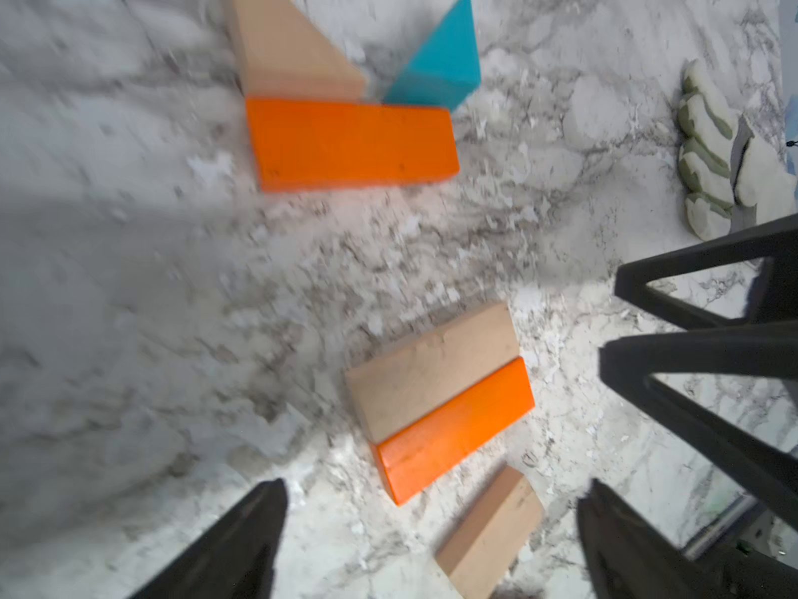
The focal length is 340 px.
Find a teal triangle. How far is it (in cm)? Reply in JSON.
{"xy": [439, 78], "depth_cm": 14.4}
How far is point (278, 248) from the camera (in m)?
0.135
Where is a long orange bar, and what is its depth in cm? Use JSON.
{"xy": [322, 144], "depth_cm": 13.0}
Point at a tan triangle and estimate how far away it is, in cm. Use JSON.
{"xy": [289, 61], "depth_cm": 11.9}
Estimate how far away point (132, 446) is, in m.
0.113
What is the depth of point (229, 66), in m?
0.127
